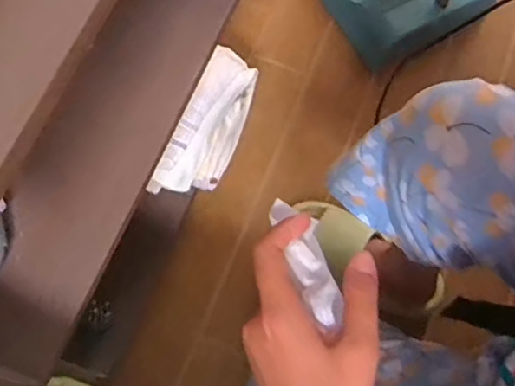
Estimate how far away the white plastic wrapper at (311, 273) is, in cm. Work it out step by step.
Endpoints: (279, 198), (334, 332)
Real size ≈ 8.6 cm
Size in the image = √((334 − 279)² + (332 − 198)²) = 145 px
Focal length ≈ 540 px
Distance = focal length × real size / size in the image = 540 × 8.6 / 145 = 32.0 cm
